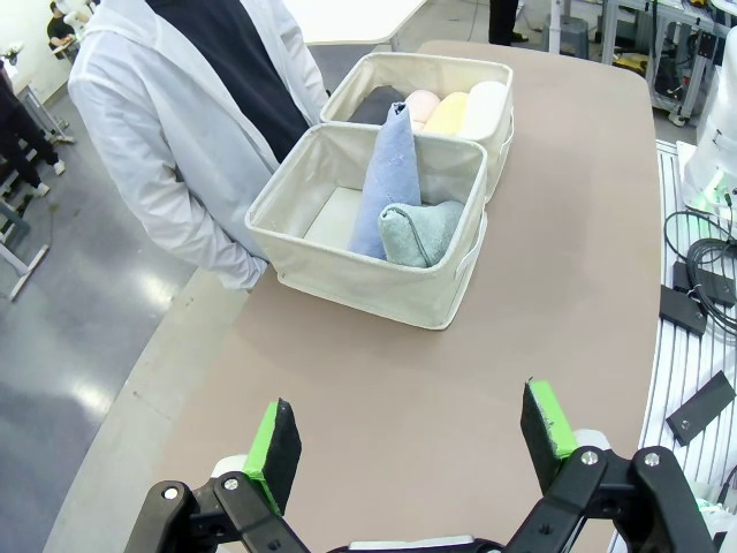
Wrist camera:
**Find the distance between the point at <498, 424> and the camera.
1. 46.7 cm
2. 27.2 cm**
1. 46.7 cm

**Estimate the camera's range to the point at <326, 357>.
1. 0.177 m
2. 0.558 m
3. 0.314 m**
2. 0.558 m

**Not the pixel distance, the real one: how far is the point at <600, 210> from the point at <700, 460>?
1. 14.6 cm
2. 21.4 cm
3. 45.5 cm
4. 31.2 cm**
3. 45.5 cm

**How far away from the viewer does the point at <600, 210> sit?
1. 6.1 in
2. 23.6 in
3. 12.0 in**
2. 23.6 in

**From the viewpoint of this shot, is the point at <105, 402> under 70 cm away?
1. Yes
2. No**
2. No

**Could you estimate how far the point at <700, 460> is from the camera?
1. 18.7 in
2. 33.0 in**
1. 18.7 in

